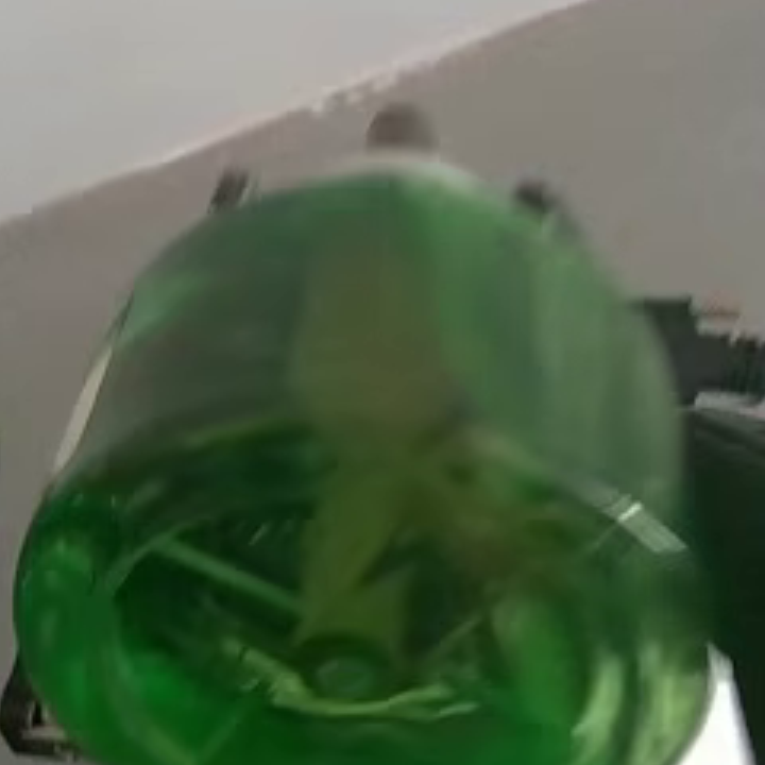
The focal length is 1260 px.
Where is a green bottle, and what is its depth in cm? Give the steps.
Pixel: (358, 597)
Edge pixels: (22, 563), (679, 481)
Apparent size = √((679 - 22)² + (563 - 481)²) = 662 px
True size ≈ 4.4 cm
Depth = focal length × true size / apparent size = 1260 × 4.4 / 662 = 8.4 cm
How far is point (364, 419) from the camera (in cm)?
7.3
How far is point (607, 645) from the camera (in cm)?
7.9
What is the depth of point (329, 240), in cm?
9.3
